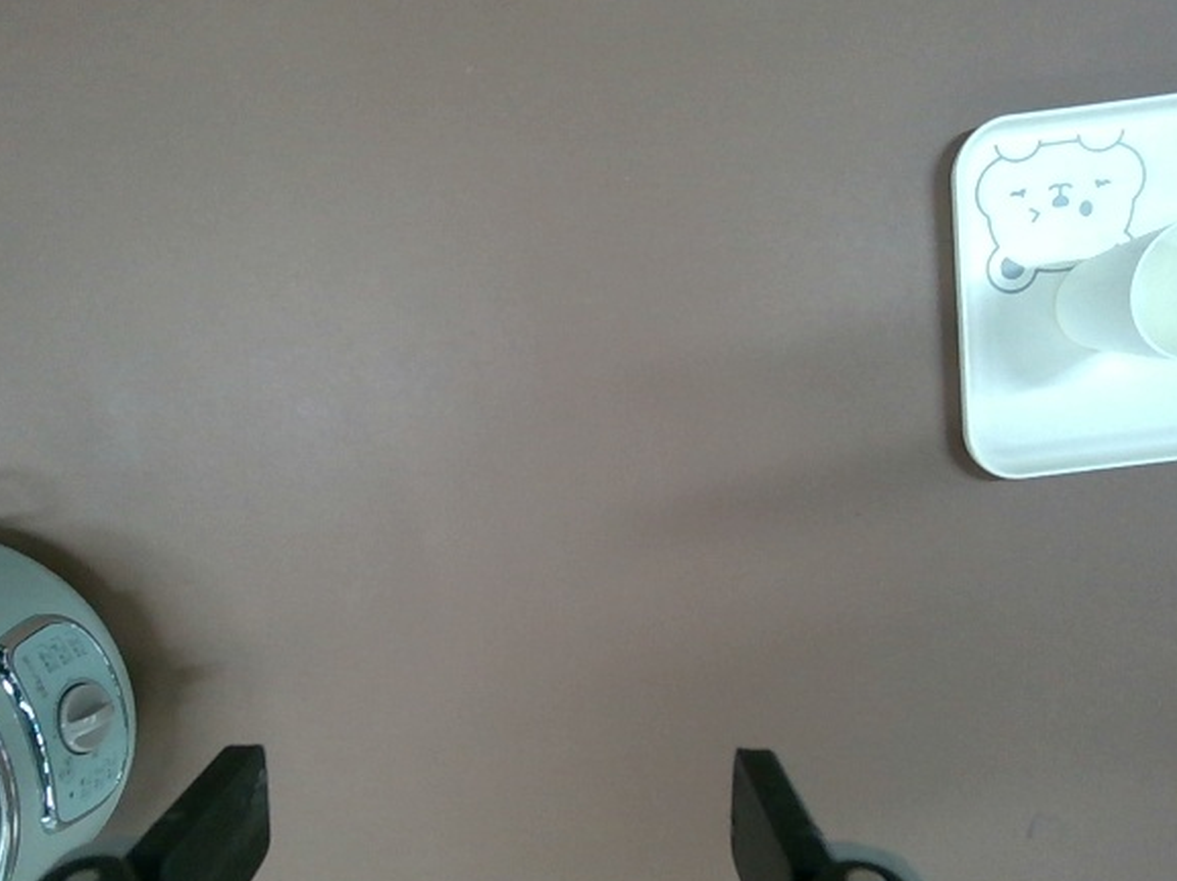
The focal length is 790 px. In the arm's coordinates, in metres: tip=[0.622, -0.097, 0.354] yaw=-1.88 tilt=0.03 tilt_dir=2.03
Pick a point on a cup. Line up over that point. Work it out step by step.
Cup: at (1124, 298)
Going straight down, the gripper lands at: (545, 527)
Offset right in the picture ≈ 0.313 m
Offset up in the picture ≈ 0.131 m
Picture right, in the arm's axes = (cos(yaw), sin(yaw)) = (cos(-1.88), sin(-1.88)) = (-0.304, -0.953)
Picture up, in the arm's axes = (-sin(yaw), cos(yaw)) = (0.953, -0.304)
Move = offset right × picture right + offset up × picture up = 0.313 × (-0.304, -0.953) + 0.131 × (0.953, -0.304) = (0.030, -0.338) m
Target = tip + move = (0.622, -0.097) + (0.030, -0.338) = (0.652, -0.435) m
Distance to move = √(0.030² + (-0.338)²) = 0.339 m
Lined up already (within 0.02 m)? 0.339 ≥ 0.02, so no
